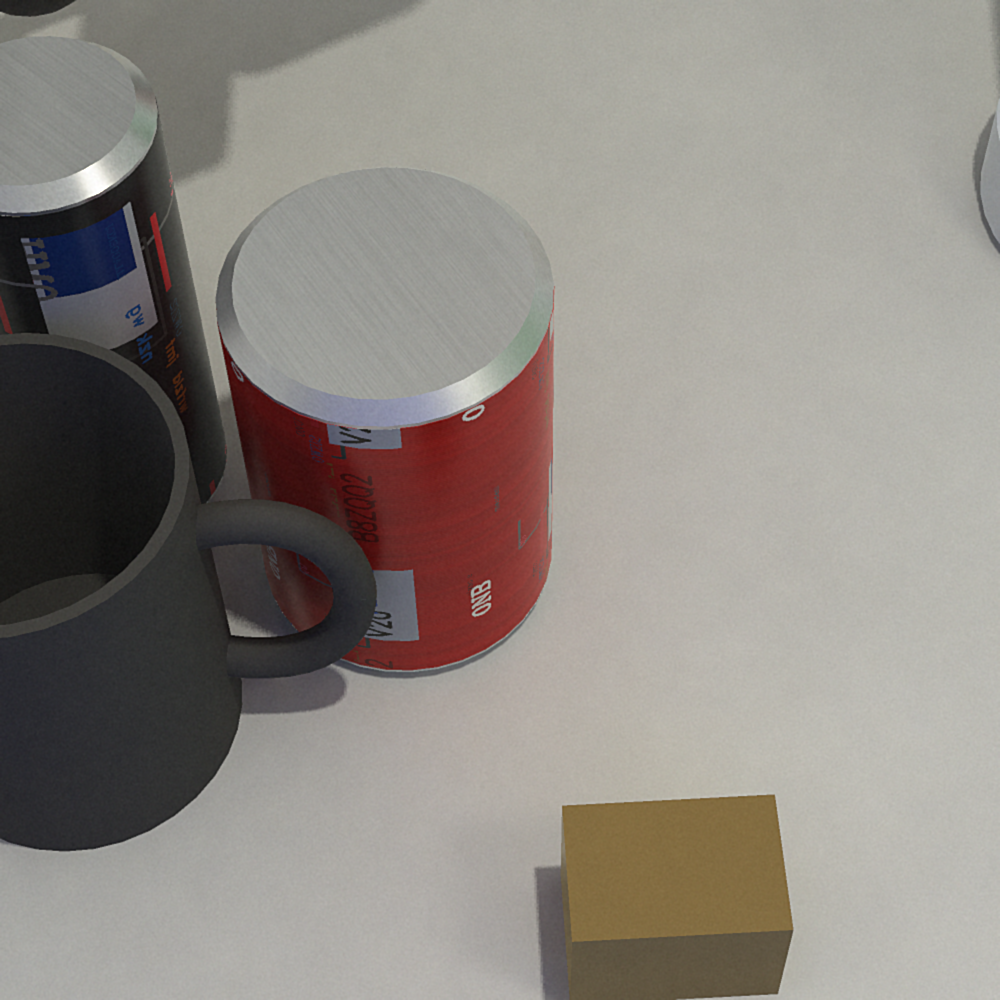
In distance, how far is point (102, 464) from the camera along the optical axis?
19.84 inches

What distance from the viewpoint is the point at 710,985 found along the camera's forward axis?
0.48 m

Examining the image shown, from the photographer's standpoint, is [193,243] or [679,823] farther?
[193,243]

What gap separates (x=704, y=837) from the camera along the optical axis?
46.6 centimetres

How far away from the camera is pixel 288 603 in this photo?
1.730 feet

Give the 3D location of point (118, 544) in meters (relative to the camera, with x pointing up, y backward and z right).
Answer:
(-0.011, -0.533, -0.096)

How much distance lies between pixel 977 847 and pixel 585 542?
0.13m

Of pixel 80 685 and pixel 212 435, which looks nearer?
pixel 80 685

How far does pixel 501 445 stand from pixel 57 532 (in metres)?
0.13

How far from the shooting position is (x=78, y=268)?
0.47 metres

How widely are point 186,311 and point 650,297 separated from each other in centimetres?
15.2

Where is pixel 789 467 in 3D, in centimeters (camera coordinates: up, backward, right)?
(0.9, -56.7, 7.7)

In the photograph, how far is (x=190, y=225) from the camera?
0.62m

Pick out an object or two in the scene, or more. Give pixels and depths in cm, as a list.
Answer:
- mug [154,637]: 45.4 cm

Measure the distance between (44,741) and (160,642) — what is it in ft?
0.11

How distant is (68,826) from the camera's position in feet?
1.63

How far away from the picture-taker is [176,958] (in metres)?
0.49

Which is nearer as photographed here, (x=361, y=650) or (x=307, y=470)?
(x=307, y=470)
